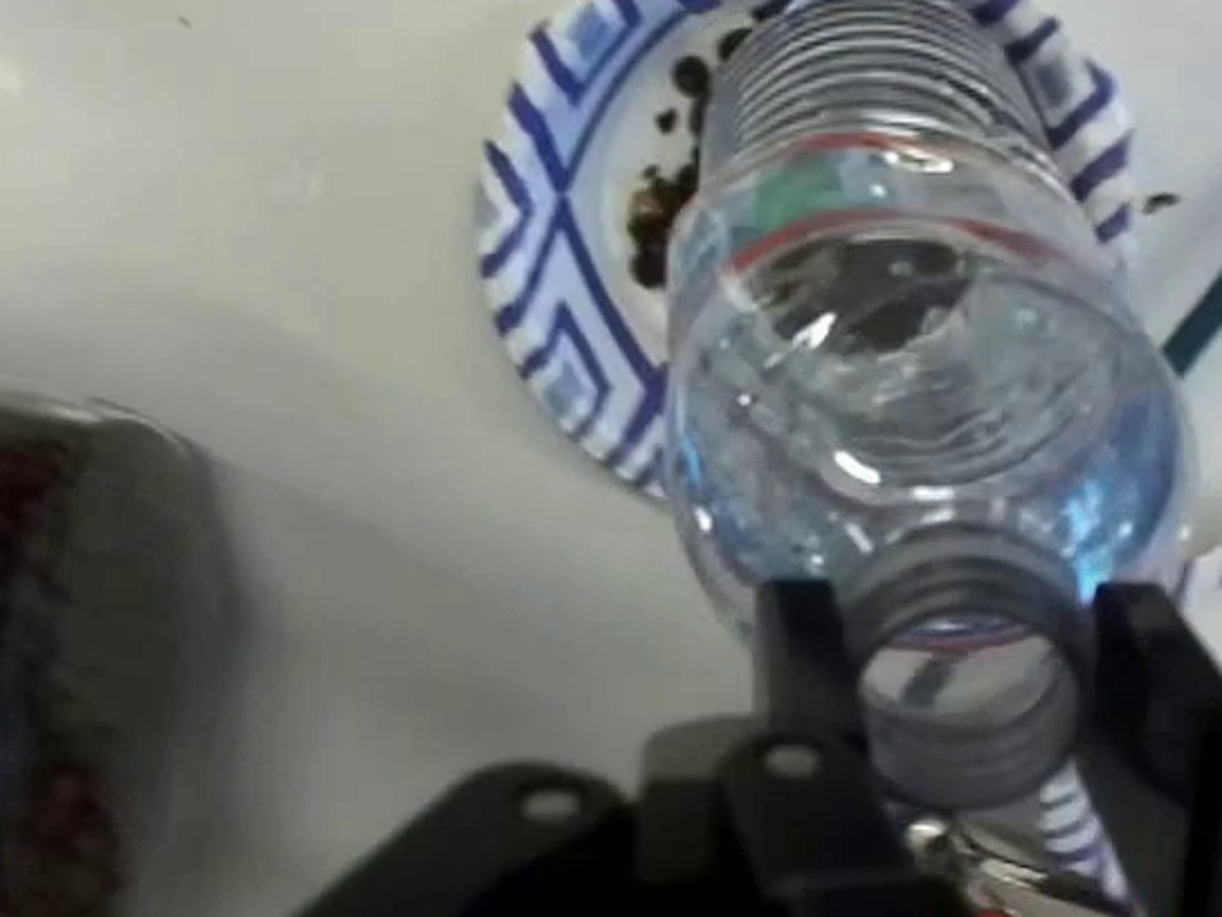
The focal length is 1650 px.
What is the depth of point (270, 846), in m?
0.526
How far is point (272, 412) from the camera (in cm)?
44.9
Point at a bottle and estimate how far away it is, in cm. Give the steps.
Location: (928, 439)
Endpoints: (680, 520), (1122, 285)
Apparent span = √((1122 - 680)² + (520 - 285)²) = 501 px
True span ≈ 6.1 cm
Distance = focal length · true span / apparent span = 1650 · 6.1 / 501 = 20.1 cm
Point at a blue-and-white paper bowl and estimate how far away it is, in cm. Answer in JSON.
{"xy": [580, 140], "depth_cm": 38.8}
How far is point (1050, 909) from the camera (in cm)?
49.8
